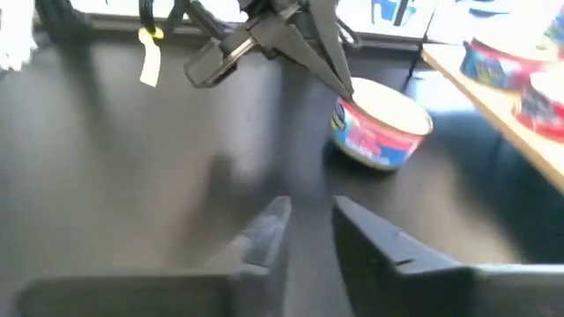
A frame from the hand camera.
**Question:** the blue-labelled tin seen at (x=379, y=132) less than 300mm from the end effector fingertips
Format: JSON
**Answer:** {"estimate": true}

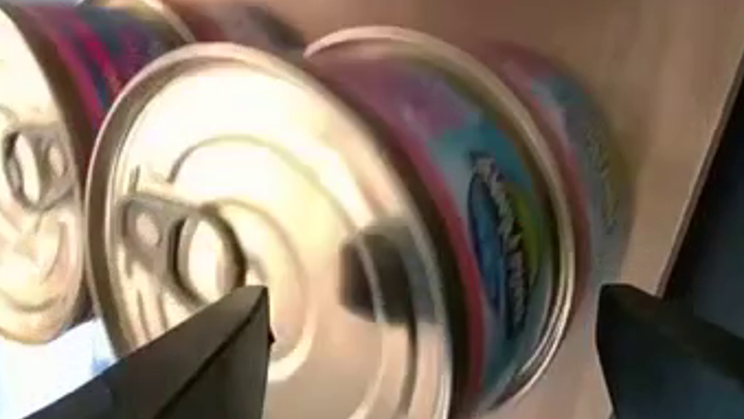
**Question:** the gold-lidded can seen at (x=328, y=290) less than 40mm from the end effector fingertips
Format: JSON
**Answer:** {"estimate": true}

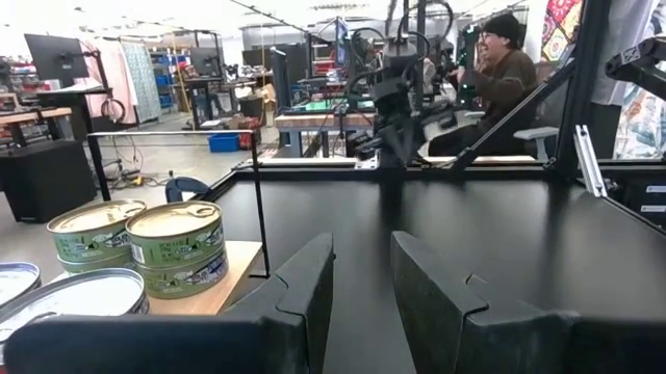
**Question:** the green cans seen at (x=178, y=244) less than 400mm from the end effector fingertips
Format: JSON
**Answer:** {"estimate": true}

